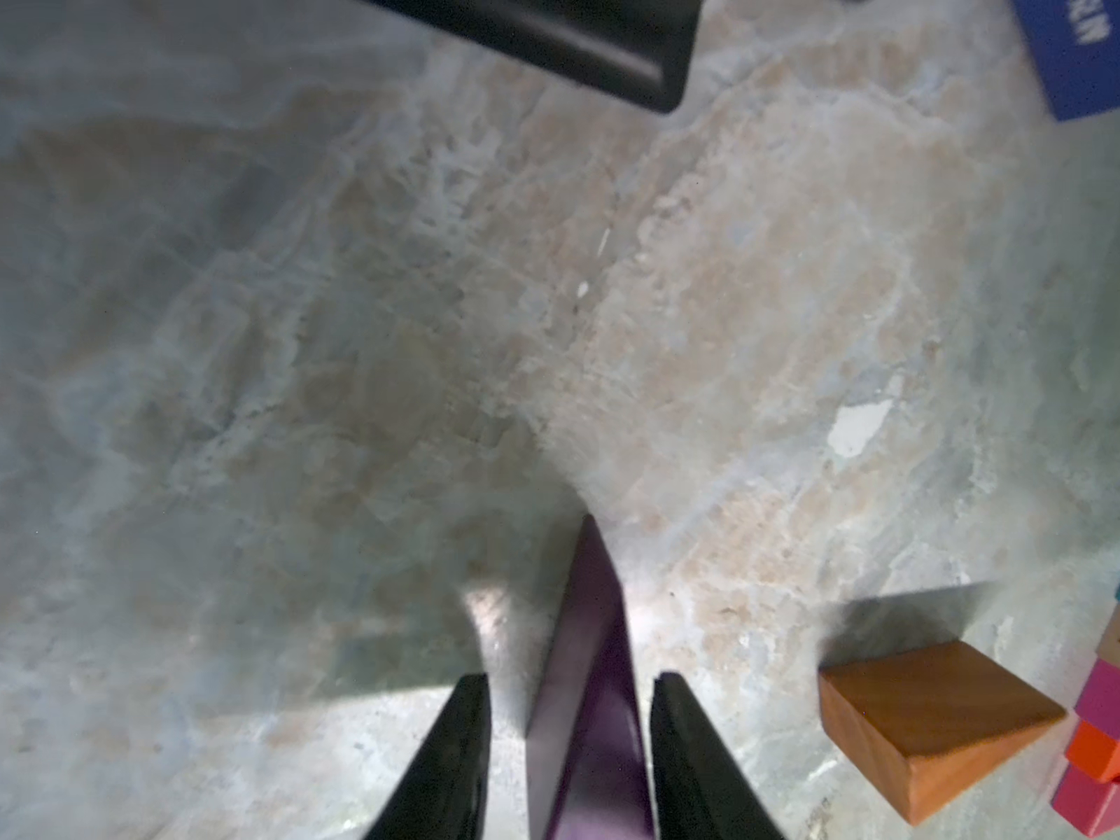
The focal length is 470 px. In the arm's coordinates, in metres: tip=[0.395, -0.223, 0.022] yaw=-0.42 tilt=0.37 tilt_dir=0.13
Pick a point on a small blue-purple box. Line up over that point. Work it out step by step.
Small blue-purple box: at (1116, 50)
Where the gripper would land: (568, 694)
Gap right in the picture ~ 0.108 m
Gap up in the picture ~ 0.115 m
Picture right, in the arm's axes = (cos(yaw), sin(yaw)) = (cos(-0.42), sin(-0.42)) = (0.913, -0.408)
Picture up, in the arm's axes = (-sin(yaw), cos(yaw)) = (0.408, 0.913)
Move = gap right * picture right + gap up * picture up = 0.108 * (0.913, -0.408) + 0.115 * (0.408, 0.913) = (0.146, 0.061) m
New position = tip + move = (0.395, -0.223) + (0.146, 0.061) = (0.541, -0.162) m
Length of the move = sqrt(0.146**2 + 0.061**2) = 0.158 m
Already lined up (within 0.02 m)? 0.158 >= 0.02, so no
